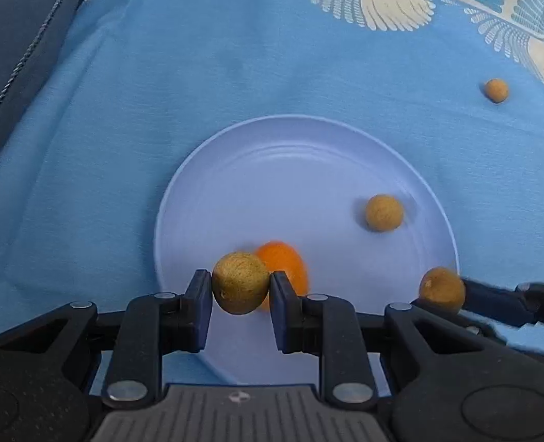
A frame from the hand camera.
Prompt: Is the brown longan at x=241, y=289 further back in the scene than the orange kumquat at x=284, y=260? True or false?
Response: False

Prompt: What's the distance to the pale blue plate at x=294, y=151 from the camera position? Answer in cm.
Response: 26.8 cm

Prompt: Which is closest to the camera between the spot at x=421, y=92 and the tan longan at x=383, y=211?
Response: The tan longan at x=383, y=211

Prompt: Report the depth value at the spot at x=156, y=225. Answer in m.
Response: 0.205 m

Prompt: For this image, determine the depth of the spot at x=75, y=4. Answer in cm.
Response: 31.7 cm

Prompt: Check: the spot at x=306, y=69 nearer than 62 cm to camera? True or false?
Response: True

